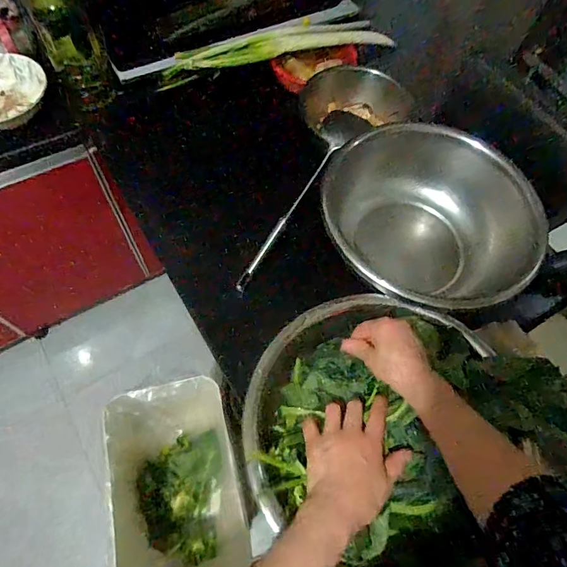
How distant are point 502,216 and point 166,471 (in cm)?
69.8

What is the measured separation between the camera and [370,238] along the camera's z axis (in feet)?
2.440

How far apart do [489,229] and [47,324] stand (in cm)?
120.6

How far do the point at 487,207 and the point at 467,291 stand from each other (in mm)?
138

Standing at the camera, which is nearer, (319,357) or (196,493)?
(319,357)

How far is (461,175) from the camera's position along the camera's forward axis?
0.695m

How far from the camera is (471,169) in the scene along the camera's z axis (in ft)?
2.233

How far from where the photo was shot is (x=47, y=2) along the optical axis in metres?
0.680

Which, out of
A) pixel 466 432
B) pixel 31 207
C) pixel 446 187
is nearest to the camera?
pixel 466 432

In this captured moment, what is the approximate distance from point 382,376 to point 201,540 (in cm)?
45.4

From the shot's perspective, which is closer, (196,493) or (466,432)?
(466,432)

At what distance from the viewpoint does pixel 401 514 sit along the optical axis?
1.545ft

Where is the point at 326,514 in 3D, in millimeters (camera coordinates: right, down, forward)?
(41, 221, 405)

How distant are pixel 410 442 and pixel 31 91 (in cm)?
89.2

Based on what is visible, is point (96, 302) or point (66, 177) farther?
point (96, 302)

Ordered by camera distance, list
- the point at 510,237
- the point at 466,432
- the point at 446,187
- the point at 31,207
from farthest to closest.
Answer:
the point at 31,207
the point at 446,187
the point at 510,237
the point at 466,432

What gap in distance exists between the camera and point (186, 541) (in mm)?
698

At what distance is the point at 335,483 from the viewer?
1.420 ft

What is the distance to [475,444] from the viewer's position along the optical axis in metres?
0.410

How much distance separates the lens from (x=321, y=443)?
471mm

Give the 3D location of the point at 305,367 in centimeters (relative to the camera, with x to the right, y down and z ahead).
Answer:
(2.9, 11.0, 55.2)

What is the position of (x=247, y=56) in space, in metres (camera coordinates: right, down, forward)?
(-0.069, -0.433, 0.808)

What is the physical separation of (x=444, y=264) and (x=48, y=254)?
1.066 metres
